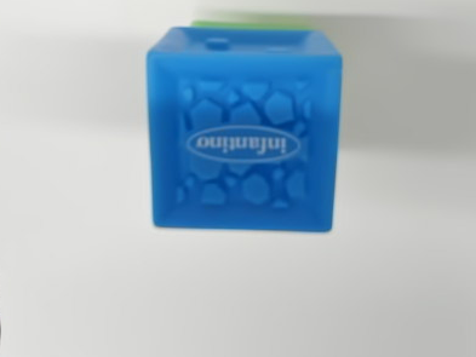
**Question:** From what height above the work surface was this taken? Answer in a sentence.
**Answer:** It's 269mm up.

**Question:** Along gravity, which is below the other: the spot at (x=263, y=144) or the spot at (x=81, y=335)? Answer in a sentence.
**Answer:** The spot at (x=81, y=335) is lower.

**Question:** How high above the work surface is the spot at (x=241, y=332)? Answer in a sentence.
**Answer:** Its height is 0mm.

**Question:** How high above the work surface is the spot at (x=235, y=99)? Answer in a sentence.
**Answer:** It's 103mm up.

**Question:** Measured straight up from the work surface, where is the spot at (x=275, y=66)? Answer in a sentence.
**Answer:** Its height is 104mm.

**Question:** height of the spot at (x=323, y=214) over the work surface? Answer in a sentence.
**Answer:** It's 106mm up.

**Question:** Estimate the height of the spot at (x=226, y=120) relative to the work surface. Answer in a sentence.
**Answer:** Its height is 104mm.

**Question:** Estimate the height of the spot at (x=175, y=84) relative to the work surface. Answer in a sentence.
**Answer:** Its height is 105mm.

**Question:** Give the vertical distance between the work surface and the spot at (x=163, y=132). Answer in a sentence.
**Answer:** It's 106mm up.

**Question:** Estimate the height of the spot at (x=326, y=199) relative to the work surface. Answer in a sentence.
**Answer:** It's 106mm up.

